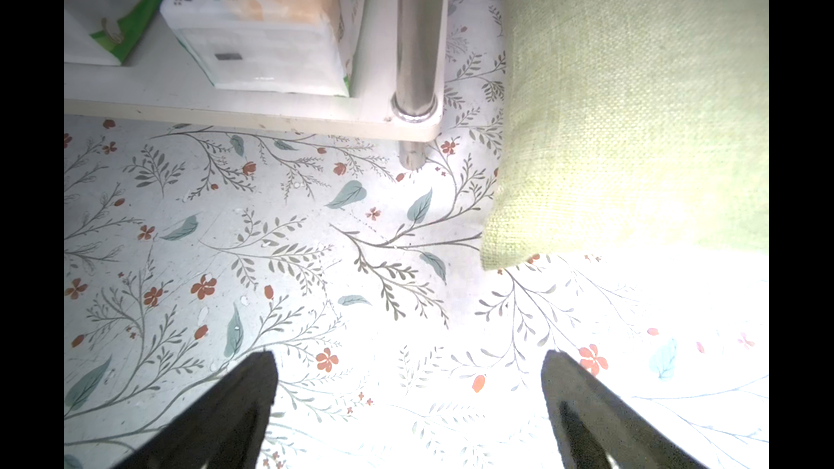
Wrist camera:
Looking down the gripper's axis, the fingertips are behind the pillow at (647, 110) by 8 centimeters.
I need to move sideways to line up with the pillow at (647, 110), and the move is 11 centimeters right.
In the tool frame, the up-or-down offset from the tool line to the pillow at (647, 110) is 6 centimeters up.
